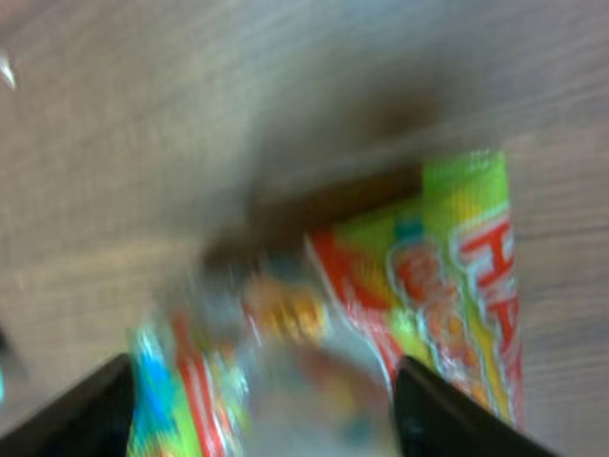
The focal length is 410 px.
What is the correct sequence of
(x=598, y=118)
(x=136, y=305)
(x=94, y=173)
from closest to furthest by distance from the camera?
1. (x=598, y=118)
2. (x=94, y=173)
3. (x=136, y=305)

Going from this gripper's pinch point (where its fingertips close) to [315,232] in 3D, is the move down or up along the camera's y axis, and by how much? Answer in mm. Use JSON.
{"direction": "up", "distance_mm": 33}

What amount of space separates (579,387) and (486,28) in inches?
5.49

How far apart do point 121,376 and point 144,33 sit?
0.118 metres

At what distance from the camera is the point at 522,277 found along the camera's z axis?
158mm

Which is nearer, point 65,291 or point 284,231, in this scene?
point 284,231

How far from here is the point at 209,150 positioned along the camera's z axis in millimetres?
153

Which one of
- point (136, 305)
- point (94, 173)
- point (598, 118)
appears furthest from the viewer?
point (136, 305)

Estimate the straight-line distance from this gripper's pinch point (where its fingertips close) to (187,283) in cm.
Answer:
9.2

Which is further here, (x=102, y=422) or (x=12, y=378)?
(x=12, y=378)

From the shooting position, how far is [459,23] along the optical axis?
0.130m

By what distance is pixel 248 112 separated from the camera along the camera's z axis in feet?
0.481

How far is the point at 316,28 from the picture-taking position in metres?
0.135

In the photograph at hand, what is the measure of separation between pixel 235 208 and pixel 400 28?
0.084 meters

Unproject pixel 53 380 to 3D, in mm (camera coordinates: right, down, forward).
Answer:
(-135, 82, 208)

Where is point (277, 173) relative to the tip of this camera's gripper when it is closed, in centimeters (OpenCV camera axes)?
(-0.1, -5.5, 5.9)

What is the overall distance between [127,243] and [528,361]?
170mm

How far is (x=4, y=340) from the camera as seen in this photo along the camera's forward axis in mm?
202

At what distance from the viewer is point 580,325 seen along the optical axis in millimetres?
162

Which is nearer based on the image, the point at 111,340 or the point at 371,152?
the point at 371,152

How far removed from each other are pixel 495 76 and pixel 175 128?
110 millimetres

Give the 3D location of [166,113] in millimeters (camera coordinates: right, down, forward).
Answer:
(-52, -43, 150)

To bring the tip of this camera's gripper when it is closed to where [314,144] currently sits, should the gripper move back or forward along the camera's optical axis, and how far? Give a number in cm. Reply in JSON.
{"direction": "forward", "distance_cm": 5.4}

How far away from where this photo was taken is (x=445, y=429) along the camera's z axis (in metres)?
0.071

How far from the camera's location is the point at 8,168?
0.166 meters

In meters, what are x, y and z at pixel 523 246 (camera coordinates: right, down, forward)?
(0.077, 0.006, 0.153)

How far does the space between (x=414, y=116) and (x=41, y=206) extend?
0.158m
